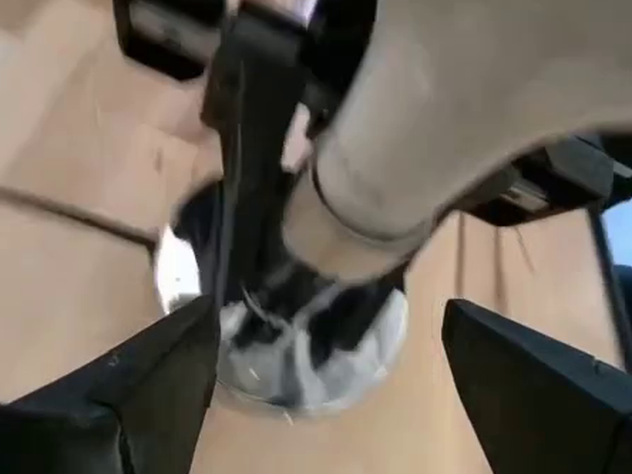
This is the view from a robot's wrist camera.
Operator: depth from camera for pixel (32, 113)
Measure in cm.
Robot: Looks like 24.0 cm.
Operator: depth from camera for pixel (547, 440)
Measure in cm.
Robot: Looks like 7.0 cm.
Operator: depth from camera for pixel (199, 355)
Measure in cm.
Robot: Looks like 8.9 cm.
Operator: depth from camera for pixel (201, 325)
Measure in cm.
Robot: Looks like 9.0 cm.
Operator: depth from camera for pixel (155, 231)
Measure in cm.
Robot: Looks like 23.9 cm.
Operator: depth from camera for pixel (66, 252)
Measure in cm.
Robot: Looks like 21.3 cm.
